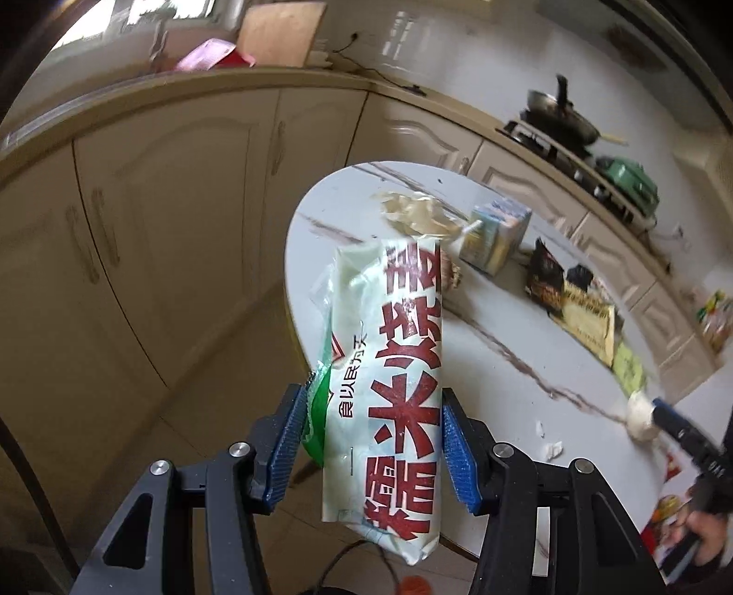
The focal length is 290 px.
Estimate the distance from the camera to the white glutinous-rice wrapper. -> 4.1 inches
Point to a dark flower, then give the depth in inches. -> dark flower not found
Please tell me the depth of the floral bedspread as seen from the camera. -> no floral bedspread in view
